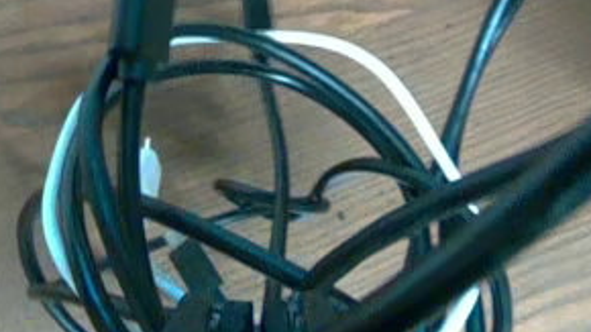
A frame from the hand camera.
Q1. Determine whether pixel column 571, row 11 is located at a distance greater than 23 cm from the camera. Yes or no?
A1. Yes

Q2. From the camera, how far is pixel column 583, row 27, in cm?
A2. 37.1

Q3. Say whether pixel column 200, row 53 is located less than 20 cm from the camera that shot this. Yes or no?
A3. No

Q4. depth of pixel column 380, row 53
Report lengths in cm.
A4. 33.6

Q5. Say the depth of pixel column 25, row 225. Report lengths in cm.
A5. 27.6

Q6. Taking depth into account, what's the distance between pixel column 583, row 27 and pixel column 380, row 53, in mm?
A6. 124

